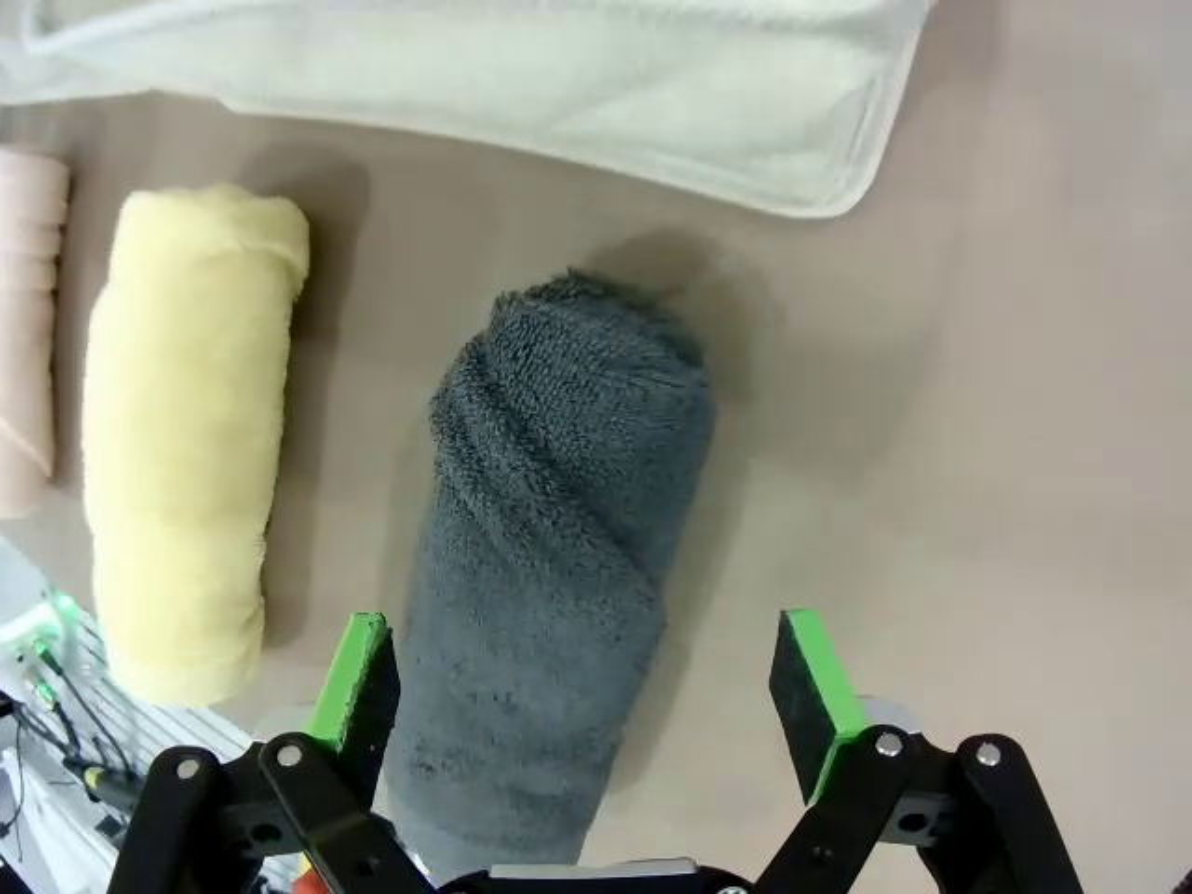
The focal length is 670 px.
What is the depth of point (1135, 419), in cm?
17.7
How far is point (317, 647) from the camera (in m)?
0.282
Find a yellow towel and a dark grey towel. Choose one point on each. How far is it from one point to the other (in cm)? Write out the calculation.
Yellow towel: pixel (189, 345), depth ≈ 19.8 cm
Dark grey towel: pixel (572, 414), depth ≈ 16.5 cm
Gap across the image ≈ 13.5 cm
Depth gap = 19.8 − 16.5 = 3.3 cm
Straight-line distance = √(gap across the image² + depth gap²) = √(13.5² + 3.3²) = 13.9 cm
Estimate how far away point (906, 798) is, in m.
0.084
